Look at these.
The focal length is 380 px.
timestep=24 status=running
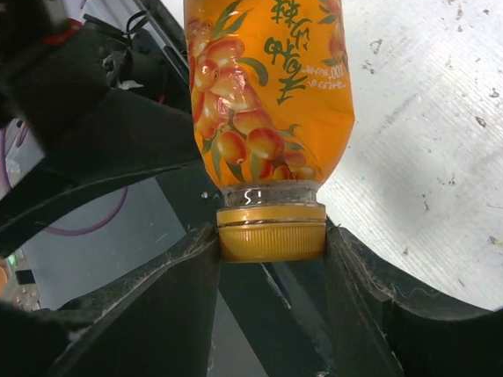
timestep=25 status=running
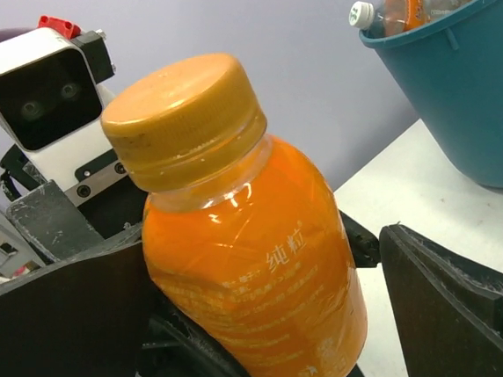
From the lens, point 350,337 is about 122 mm away.
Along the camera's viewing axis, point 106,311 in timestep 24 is 67 mm out.
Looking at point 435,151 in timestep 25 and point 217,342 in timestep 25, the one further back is point 435,151 in timestep 25.
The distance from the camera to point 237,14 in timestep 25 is 659 mm.
